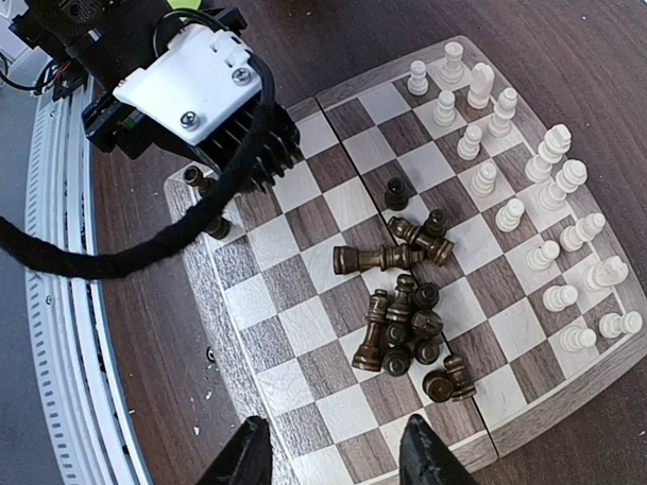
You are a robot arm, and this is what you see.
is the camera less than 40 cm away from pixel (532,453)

Yes.

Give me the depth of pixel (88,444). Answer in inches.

About 10.1 in.

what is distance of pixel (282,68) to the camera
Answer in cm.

About 31.6 cm.

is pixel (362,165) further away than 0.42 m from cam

No.

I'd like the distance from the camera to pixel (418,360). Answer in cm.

About 18.7 cm.

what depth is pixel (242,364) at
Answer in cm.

About 22.6 cm.

